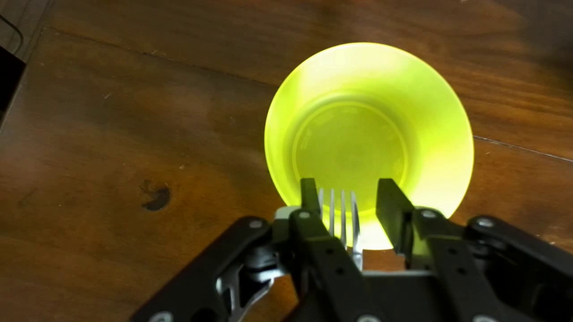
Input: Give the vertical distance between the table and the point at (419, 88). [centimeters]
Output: 4.3 cm
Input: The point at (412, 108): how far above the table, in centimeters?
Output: 2.9 cm
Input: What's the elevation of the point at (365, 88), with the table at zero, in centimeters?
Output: 2.3 cm
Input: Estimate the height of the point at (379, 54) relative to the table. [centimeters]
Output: 5.4 cm
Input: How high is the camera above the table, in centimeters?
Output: 22.5 cm
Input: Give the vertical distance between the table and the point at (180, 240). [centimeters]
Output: 0.0 cm
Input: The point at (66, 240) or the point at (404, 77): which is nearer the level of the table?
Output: The point at (66, 240)
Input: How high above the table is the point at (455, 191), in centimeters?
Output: 4.5 cm
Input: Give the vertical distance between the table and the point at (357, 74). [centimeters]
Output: 3.6 cm
